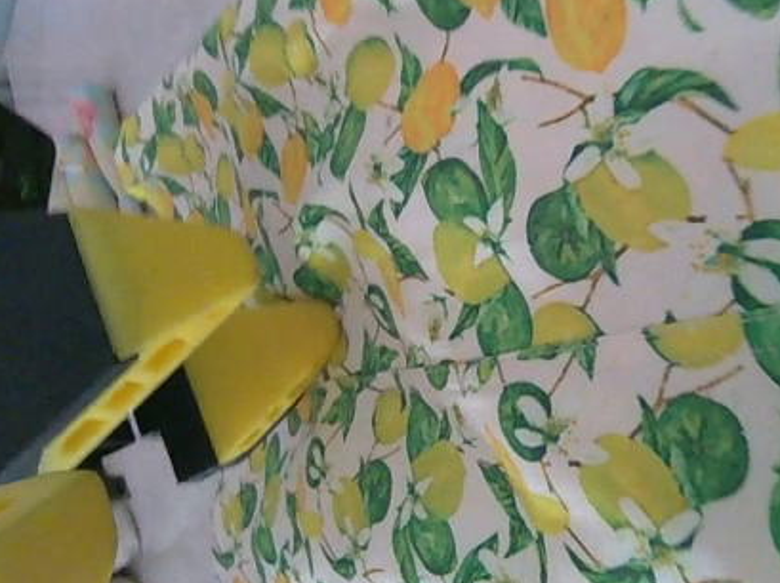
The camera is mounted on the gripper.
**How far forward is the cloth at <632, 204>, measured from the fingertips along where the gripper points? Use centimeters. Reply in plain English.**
Moving straight along its axis, the tool tip reaches the level of the cloth at <632, 204> after 6.4 cm.

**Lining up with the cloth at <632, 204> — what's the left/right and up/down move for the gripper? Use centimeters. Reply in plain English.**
In the wrist camera view, aligning the jaws with the cloth at <632, 204> takes a move of 3.0 cm right and 1.2 cm up.

